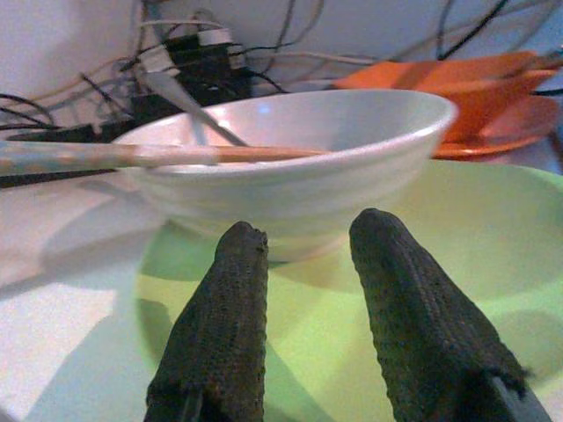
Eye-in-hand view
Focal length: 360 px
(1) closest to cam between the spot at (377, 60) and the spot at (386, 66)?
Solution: The spot at (386, 66).
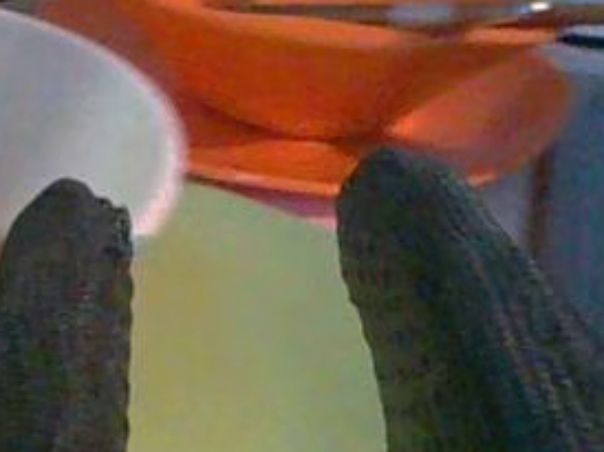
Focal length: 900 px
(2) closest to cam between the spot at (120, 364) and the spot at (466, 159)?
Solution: The spot at (120, 364).
